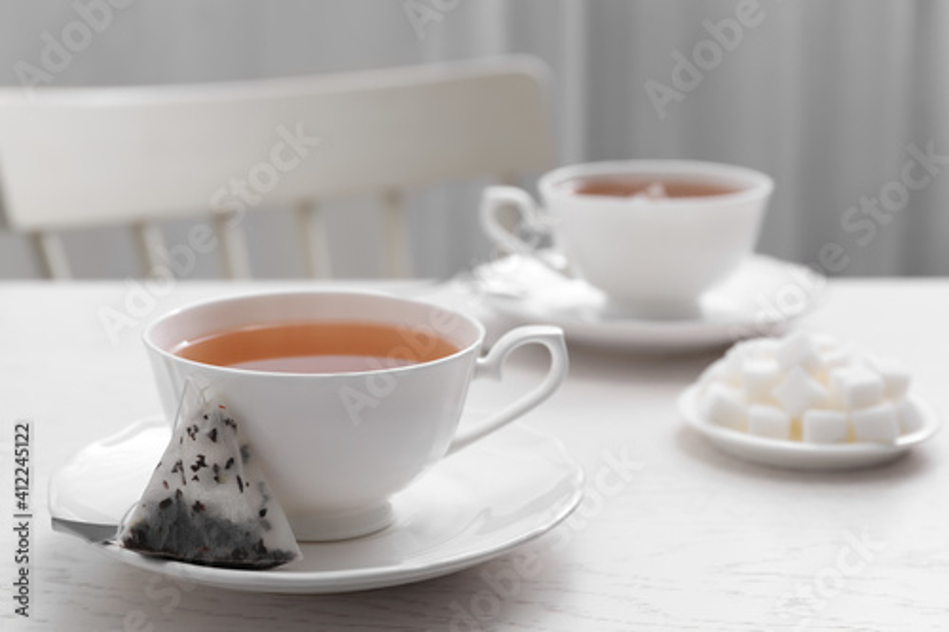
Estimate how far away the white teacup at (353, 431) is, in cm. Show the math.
Edge pixels: (151, 367), (566, 367)
Physical size: about 10.9 cm
Apparent size = 566 - 151 = 415 px
Focal length: about 2380 px
Depth = focal length * physical size / apparent size = 2380 * 10.9 / 415 = 62.5 cm
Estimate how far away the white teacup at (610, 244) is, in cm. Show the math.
Edge pixels: (479, 220), (762, 220)
Physical size: about 10.1 cm
Apparent size = 762 - 479 = 283 px
Depth = focal length * physical size / apparent size = 2380 * 10.1 / 283 = 84.9 cm
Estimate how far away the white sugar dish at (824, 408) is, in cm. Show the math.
Edge pixels: (679, 408), (932, 410)
Physical size: about 7.5 cm
Apparent size = sqrt((932 - 679)^2 + (410 - 408)^2) = 253 px
Depth = focal length * physical size / apparent size = 2380 * 7.5 / 253 = 70.6 cm
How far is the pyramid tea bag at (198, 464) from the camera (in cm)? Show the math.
Edge pixels: (206, 386), (206, 566)
Physical size: about 4.6 cm
Apparent size = 566 - 386 = 180 px
Depth = focal length * physical size / apparent size = 2380 * 4.6 / 180 = 60.8 cm
